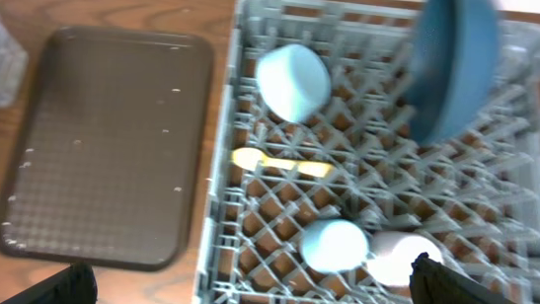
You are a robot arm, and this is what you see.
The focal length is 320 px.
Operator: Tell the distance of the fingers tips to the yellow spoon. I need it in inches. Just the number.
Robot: 16.3
